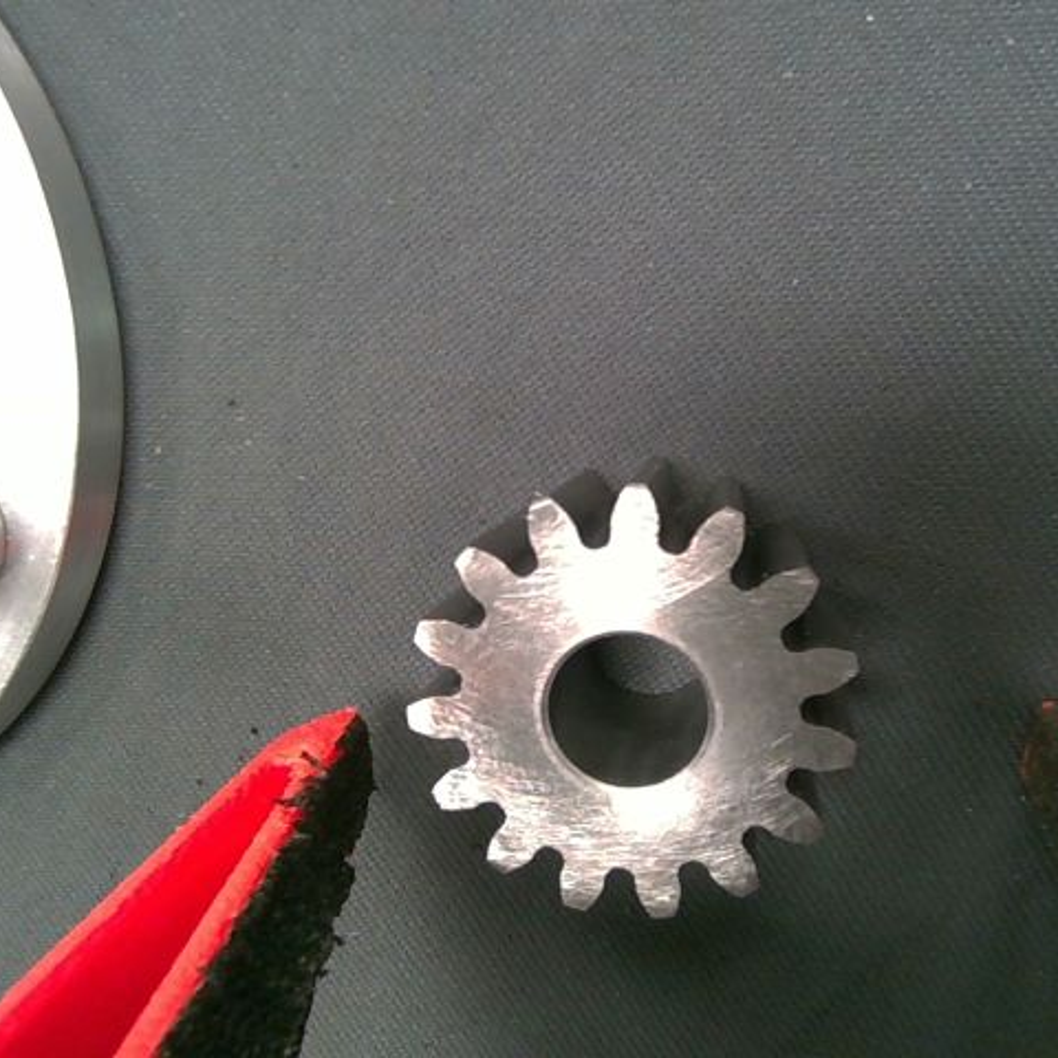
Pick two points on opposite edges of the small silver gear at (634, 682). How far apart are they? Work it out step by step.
Real size ~ 3.7 cm
Endpoints: (621, 869), (649, 486)
Size in pixels = sqrt((649 - 621)**2 + (869 - 486)**2) = 384 px
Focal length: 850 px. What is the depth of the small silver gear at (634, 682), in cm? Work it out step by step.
Depth = focal length * real size / size in pixels = 850 * 3.7 / 384 = 8.2 cm
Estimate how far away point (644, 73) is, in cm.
9.1
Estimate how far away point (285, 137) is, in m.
0.096
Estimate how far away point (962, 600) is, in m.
0.096
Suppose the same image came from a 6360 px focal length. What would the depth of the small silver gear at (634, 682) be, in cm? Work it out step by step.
Depth = focal length * real size / size in pixels = 6360 * 3.7 / 384 = 61.3 cm
